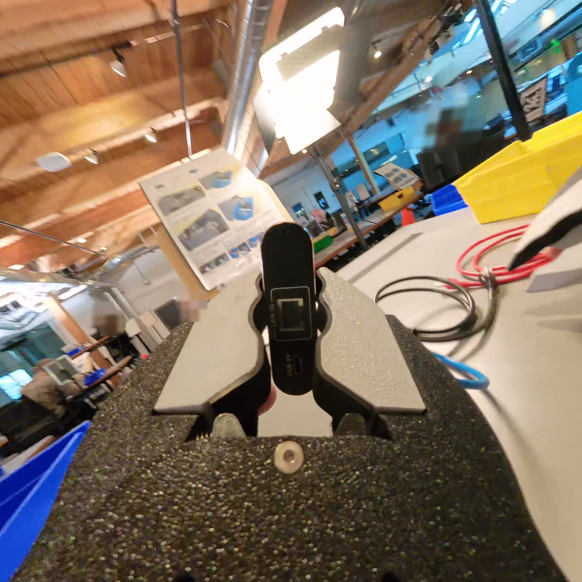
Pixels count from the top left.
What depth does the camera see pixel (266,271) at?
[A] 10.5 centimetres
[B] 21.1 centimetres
A

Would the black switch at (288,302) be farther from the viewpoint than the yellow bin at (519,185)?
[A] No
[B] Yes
A

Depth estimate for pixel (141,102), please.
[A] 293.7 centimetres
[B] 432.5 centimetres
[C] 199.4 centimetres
A

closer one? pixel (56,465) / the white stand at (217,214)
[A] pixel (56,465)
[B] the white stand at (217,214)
A

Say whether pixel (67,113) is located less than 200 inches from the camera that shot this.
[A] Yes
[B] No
A

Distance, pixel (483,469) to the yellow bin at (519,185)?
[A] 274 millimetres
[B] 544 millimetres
B

